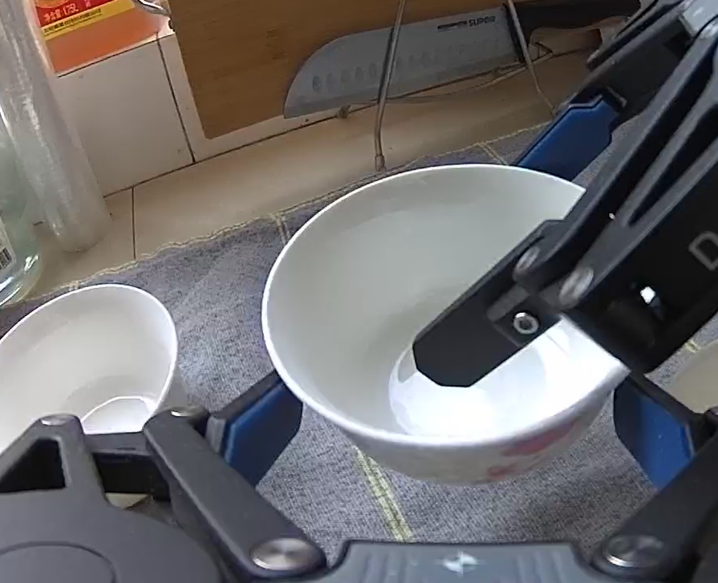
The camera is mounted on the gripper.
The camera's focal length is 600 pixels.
Estimate the camera's range to the spot at pixel (x=309, y=132). I need it in m. Digits only.
0.473
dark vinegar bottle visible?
Nope
What depth would a depth sensor at the camera report for the grey mat at (x=226, y=252) in m? Digits only.
0.364
